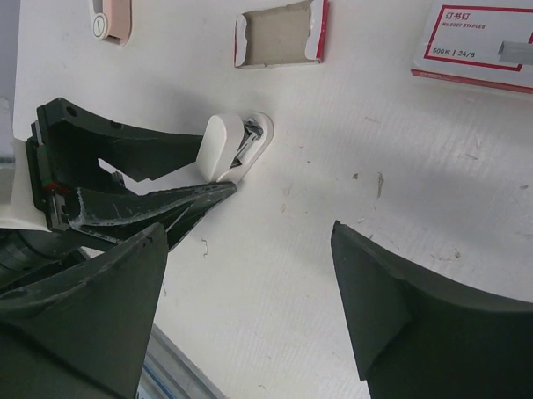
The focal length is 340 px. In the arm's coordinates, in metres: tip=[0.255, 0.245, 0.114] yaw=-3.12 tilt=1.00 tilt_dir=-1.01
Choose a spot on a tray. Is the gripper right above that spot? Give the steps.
Tray: pixel (280, 34)
Spot straight below the gripper: (343, 208)
Error right in the image ~ -0.048 m
Error up in the image ~ 0.121 m
Image right, in the arm's axes = (cos(yaw), sin(yaw)) = (cos(-3.12), sin(-3.12)) = (-1.000, -0.022)
Image up, in the arm's axes = (-sin(yaw), cos(yaw)) = (0.022, -1.000)
Move = error right * image right + error up * image up = -0.048 * (-1.000, -0.022) + 0.121 * (0.022, -1.000) = (0.051, -0.120) m
Target = tip + move = (0.255, 0.245) + (0.051, -0.120) = (0.306, 0.125) m
Distance to move = sqrt(0.051**2 + (-0.120)**2) = 0.130 m
Lined up (within 0.02 m)? 0.130 >= 0.02, so no
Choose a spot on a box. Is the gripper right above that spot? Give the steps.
Box: pixel (476, 52)
Spot straight below the gripper: (343, 208)
Error right in the image ~ 0.073 m
Error up in the image ~ 0.082 m
Image right, in the arm's axes = (cos(yaw), sin(yaw)) = (cos(-3.12), sin(-3.12)) = (-1.000, -0.022)
Image up, in the arm's axes = (-sin(yaw), cos(yaw)) = (0.022, -1.000)
Move = error right * image right + error up * image up = 0.073 * (-1.000, -0.022) + 0.082 * (0.022, -1.000) = (-0.071, -0.084) m
Target = tip + move = (0.255, 0.245) + (-0.071, -0.084) = (0.184, 0.161) m
Distance to move = sqrt((-0.071)**2 + (-0.084)**2) = 0.110 m
Lined up (within 0.02 m)? 0.110 >= 0.02, so no
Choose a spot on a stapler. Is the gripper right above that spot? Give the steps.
Stapler: pixel (112, 10)
Spot straight below the gripper: (343, 208)
Error right in the image ~ -0.233 m
Error up in the image ~ 0.180 m
Image right, in the arm's axes = (cos(yaw), sin(yaw)) = (cos(-3.12), sin(-3.12)) = (-1.000, -0.022)
Image up, in the arm's axes = (-sin(yaw), cos(yaw)) = (0.022, -1.000)
Move = error right * image right + error up * image up = -0.233 * (-1.000, -0.022) + 0.180 * (0.022, -1.000) = (0.237, -0.175) m
Target = tip + move = (0.255, 0.245) + (0.237, -0.175) = (0.492, 0.070) m
Distance to move = sqrt(0.237**2 + (-0.175)**2) = 0.295 m
Lined up (within 0.02 m)? 0.295 >= 0.02, so no
